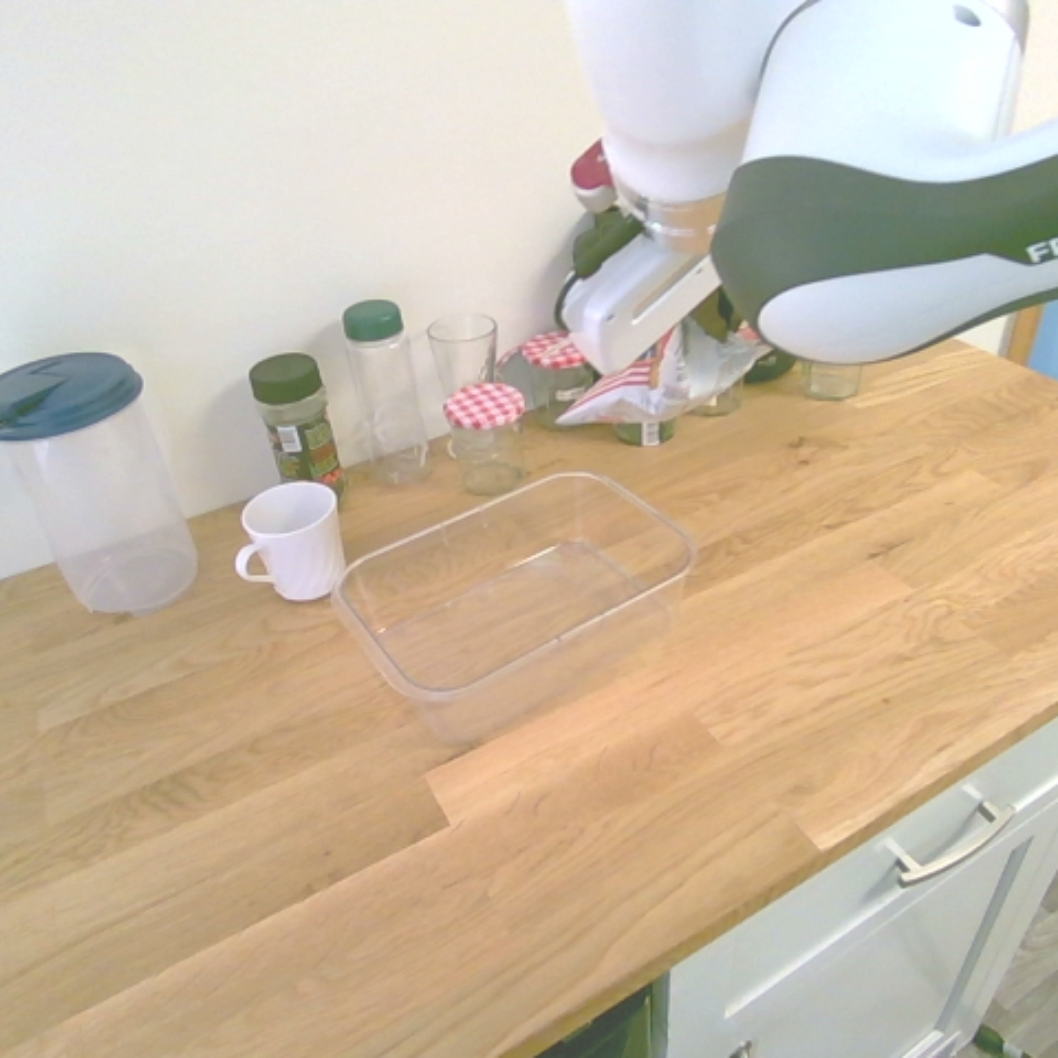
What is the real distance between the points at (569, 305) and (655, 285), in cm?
5.2
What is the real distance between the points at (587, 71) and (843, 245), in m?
0.15
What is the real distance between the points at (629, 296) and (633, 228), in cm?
3.6
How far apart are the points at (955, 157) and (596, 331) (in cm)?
23.0
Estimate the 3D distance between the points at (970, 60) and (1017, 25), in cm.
3.3
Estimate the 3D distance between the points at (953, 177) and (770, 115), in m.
0.08
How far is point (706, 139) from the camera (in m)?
0.37
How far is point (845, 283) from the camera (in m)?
0.30
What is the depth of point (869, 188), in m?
0.29
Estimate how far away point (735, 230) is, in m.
0.32
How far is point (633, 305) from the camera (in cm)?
49.0
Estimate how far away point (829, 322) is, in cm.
31.6
